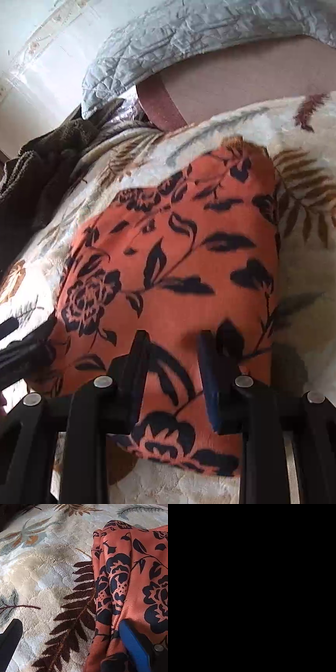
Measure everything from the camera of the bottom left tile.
Depth of the spot at pixel (110,626) from the viewer (metres)? Use a full sentence.
The estimated depth of the spot at pixel (110,626) from the camera is 0.118 meters.
Who's closer to the camera, the spot at pixel (139,628) or the leaf-patterned blanket at (25,573)? Use a full sentence.
Between the spot at pixel (139,628) and the leaf-patterned blanket at (25,573), the one closer to the camera is the spot at pixel (139,628).
Find the depth of the spot at pixel (16,510). Measure in metres. Use a full sentence.
The spot at pixel (16,510) appears at a camera distance of 0.332 meters.
If I'm looking through this camera, how far away is the spot at pixel (145,553) (metres)? Use a full sentence.
The estimated depth of the spot at pixel (145,553) from the camera is 0.148 meters.
In this picture, how far from the camera is the spot at pixel (166,631) (metres)? Use a full sentence.
The photo places the spot at pixel (166,631) at a depth of 0.103 meters.
How far away does the spot at pixel (145,548) sit from the point where this was shot (metres)? Use a full sentence.
In camera coordinates, the spot at pixel (145,548) has a depth of 0.155 meters.
Give me the range from the camera to the spot at pixel (127,659). Measure in metres. Use a full sentence.
The estimated depth of the spot at pixel (127,659) from the camera is 0.083 meters.
Q: distance between the leaf-patterned blanket at (25,573) and the spot at pixel (127,659) (metres)? Use a full sentence.
The estimated distance from the spot at pixel (127,659) to the leaf-patterned blanket at (25,573) is 0.166 meters.
